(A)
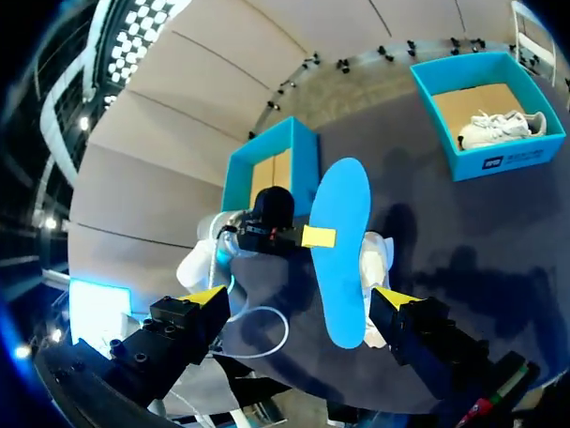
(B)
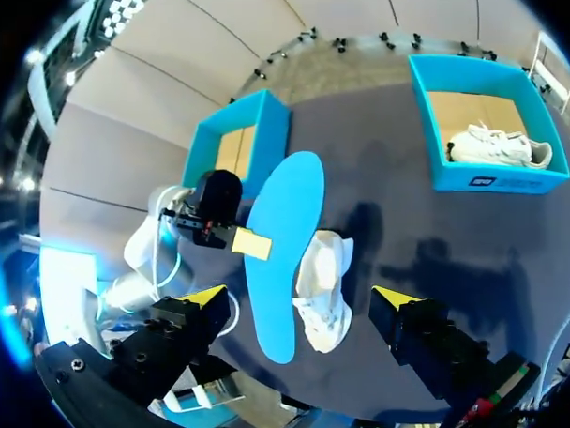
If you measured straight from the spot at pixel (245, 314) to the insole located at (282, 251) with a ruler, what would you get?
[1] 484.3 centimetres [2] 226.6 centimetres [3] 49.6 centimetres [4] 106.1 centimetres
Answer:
3
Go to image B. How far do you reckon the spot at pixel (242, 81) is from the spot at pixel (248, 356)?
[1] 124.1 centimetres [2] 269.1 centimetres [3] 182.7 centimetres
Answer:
2
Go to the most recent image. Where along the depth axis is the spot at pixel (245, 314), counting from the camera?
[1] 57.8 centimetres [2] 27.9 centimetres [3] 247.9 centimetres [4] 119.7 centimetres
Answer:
1
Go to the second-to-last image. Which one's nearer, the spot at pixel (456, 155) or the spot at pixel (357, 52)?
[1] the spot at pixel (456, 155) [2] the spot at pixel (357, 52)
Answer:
1
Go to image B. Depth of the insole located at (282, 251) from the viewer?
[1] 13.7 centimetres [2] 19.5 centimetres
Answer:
2
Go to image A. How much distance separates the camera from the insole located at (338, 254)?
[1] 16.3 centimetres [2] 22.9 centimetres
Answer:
2
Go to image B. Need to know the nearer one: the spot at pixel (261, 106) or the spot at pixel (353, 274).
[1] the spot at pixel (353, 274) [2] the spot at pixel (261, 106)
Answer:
1
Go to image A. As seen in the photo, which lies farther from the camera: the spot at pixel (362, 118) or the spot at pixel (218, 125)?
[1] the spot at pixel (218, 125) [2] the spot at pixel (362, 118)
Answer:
1
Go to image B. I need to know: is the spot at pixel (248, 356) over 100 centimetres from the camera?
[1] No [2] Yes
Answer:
1
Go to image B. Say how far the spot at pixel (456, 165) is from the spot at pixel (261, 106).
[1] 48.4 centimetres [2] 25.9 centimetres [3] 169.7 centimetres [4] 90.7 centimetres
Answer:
1
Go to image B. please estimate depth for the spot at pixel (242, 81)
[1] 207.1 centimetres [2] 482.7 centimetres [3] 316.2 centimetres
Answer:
1
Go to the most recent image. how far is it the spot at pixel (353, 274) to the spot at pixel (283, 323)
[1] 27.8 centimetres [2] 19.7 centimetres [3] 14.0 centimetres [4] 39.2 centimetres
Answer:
1
